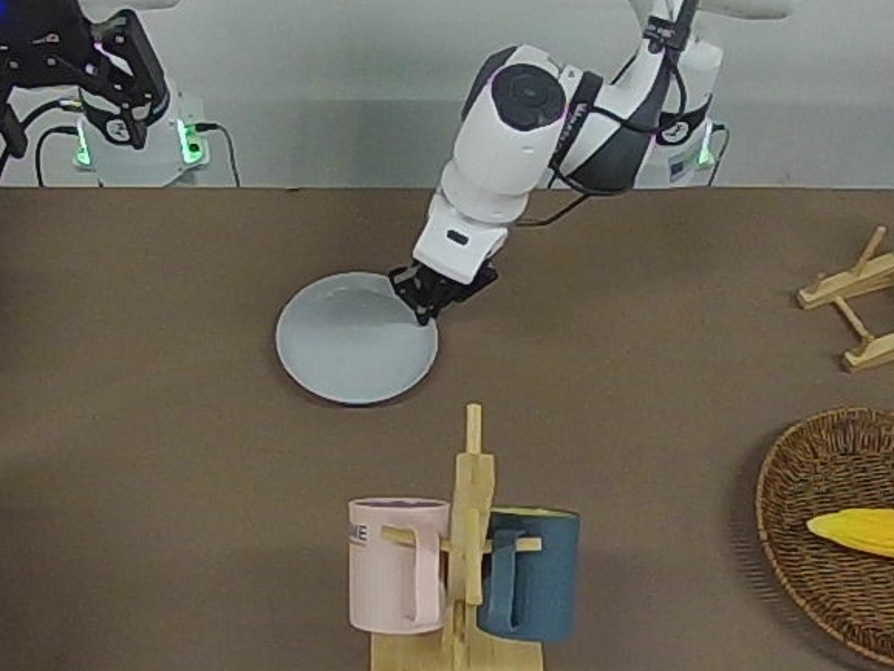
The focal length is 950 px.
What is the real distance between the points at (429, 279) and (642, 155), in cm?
26.0
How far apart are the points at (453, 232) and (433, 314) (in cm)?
20.0
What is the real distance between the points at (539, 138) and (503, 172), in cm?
4.7
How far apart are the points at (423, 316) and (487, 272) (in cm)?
9.4
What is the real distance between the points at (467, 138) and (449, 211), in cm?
8.5
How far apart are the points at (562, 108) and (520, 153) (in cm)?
5.3
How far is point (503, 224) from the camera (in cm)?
92.4
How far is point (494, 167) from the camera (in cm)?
85.7
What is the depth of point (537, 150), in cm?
84.2
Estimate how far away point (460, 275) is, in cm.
91.5
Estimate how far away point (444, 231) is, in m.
0.92
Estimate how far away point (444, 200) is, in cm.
92.4
